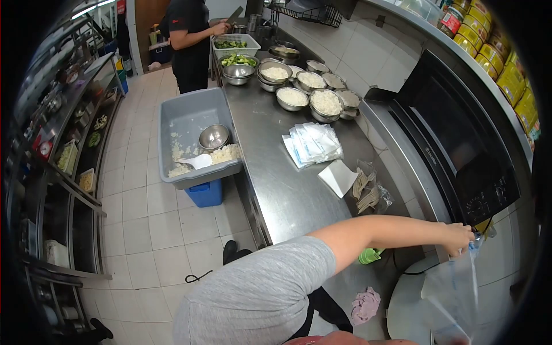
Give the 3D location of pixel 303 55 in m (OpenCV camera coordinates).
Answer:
(0.206, -0.959, 1.108)

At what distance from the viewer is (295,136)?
70.3 cm

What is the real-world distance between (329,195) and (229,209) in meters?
0.89

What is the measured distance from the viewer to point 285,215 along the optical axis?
57.5cm

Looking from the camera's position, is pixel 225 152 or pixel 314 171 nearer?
pixel 314 171

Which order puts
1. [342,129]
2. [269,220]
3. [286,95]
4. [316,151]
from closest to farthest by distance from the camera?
[269,220] < [316,151] < [286,95] < [342,129]

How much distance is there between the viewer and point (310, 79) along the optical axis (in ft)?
2.68

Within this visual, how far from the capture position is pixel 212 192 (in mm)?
1098

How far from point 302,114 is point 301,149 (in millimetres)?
292

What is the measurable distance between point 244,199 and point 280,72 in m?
0.86

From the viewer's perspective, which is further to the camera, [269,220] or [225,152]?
[225,152]

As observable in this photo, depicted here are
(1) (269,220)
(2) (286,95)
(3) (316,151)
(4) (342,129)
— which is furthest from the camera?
(4) (342,129)

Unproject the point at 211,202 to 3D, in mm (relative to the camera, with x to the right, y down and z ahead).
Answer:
(-470, 166, 1225)

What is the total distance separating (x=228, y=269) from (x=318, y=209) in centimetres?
49.6

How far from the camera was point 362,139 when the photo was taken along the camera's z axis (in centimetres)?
90.9

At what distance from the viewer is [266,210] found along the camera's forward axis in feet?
1.87

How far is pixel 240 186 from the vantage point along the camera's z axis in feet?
4.29

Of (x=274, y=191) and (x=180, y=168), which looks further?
(x=180, y=168)

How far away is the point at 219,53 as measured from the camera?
37.74 inches

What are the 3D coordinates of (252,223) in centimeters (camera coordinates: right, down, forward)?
(-16.3, 30.5, 119.5)

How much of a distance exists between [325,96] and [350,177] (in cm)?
39.3

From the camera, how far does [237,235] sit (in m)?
1.23

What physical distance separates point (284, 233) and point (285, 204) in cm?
9.8
